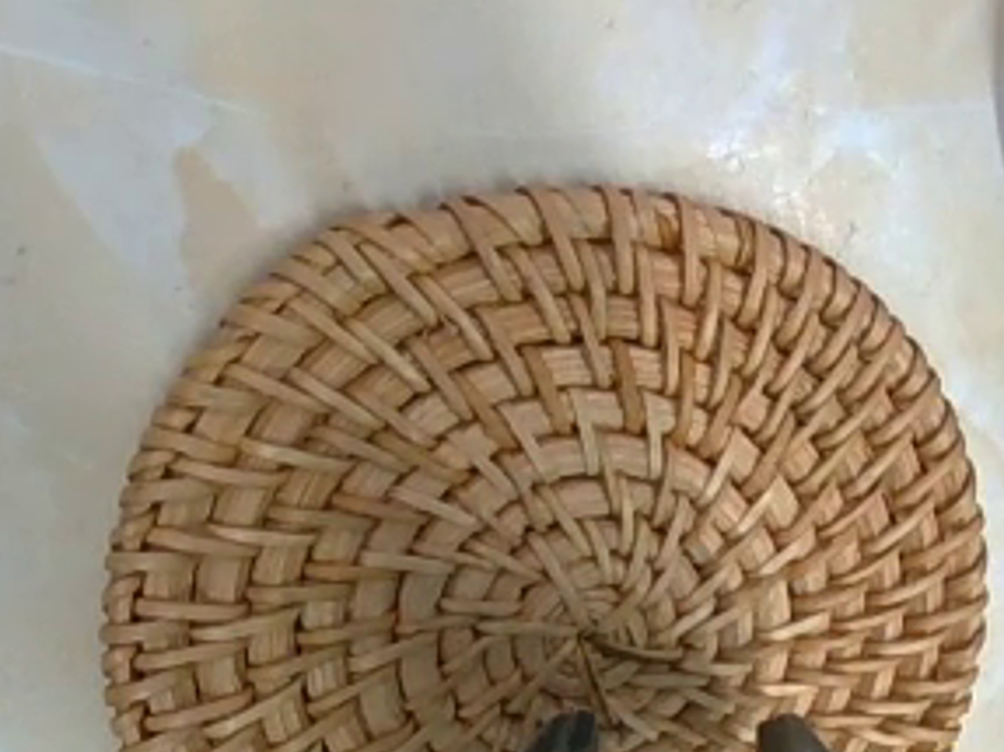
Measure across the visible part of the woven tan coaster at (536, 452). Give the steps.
Physical size ≈ 9.7 cm
Edge pixels: (125, 513), (975, 666)
Size in pixels = √((975 - 125)² + (666 - 513)²) = 864 px
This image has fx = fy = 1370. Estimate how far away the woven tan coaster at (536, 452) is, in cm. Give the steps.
Depth = focal length · physical size / size in pixels = 1370 · 9.7 / 864 = 15.4 cm
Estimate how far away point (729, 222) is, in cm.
14.4
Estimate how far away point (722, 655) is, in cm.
15.5
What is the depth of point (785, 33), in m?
0.144
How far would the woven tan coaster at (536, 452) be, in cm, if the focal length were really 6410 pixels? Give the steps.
Depth = focal length · physical size / size in pixels = 6410 · 9.7 / 864 = 72.0 cm
